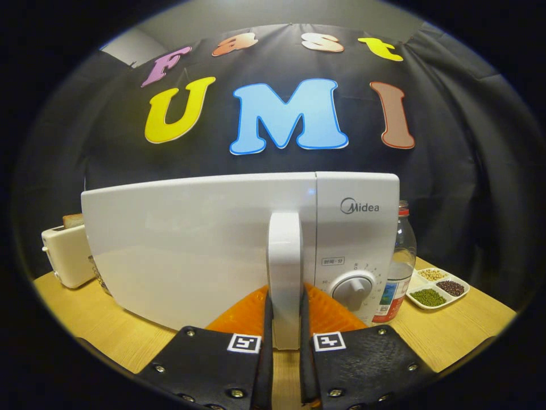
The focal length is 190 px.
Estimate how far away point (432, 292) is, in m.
0.223
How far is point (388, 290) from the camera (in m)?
0.168
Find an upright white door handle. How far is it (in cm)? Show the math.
Pixel: (285, 267)
Edges: (267, 281), (302, 280)
Span in the image = √((302 − 267)² + (281 − 280)²) = 35 px
True span ≈ 2.3 cm
Distance from the camera = focal length × true span / span in the image = 190 × 2.3 / 35 = 12.5 cm
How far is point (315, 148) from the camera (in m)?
0.479
